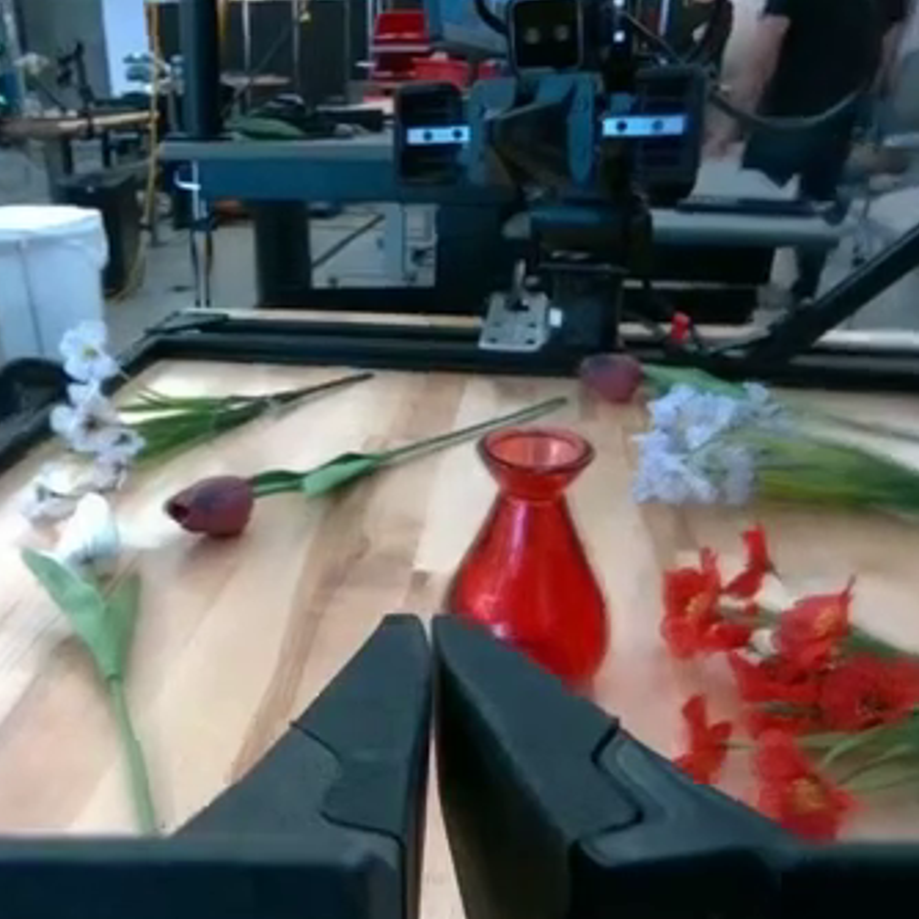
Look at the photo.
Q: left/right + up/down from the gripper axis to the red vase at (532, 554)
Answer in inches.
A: 2.3 right, then 3.1 down
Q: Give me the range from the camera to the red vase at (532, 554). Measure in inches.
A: 13.2
